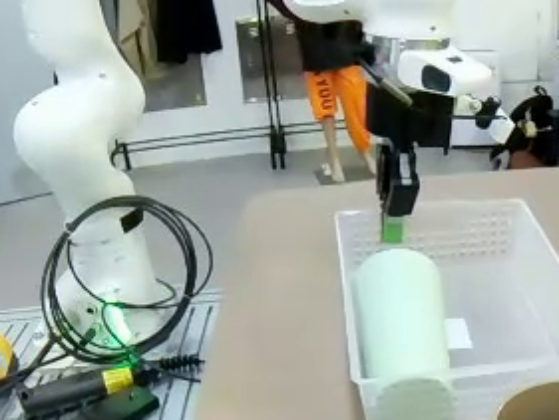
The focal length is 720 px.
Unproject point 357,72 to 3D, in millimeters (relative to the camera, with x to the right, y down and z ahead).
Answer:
(378, -699, 3621)

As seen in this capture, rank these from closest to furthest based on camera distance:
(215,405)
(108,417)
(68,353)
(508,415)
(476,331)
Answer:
(508,415) < (215,405) < (476,331) < (108,417) < (68,353)

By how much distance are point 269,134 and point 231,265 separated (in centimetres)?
337.3

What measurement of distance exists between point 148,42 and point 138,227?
126.78 inches

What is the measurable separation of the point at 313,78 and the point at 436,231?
306.4 centimetres

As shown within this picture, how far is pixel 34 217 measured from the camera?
13.522 ft

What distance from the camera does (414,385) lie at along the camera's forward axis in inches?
21.23

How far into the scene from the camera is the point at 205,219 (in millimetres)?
3484

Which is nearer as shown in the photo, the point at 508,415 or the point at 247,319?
the point at 508,415

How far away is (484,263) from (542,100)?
10.203 ft

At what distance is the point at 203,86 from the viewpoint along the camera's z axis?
4281mm

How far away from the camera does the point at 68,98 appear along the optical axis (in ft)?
3.030

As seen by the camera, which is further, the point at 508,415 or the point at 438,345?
the point at 438,345

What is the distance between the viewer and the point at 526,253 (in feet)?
2.501

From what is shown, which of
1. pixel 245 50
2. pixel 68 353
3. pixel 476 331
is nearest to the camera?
pixel 476 331

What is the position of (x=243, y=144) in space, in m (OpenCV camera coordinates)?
(-0.222, -0.400, 4.403)

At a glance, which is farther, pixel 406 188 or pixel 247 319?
pixel 247 319

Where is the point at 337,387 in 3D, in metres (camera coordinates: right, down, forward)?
(0.052, 0.163, 0.653)

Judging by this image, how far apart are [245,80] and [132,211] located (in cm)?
333.9

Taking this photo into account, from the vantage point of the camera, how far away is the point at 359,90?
3648 mm

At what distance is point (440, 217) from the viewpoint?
0.775 meters

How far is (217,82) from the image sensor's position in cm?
427.1

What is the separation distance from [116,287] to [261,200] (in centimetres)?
28.0
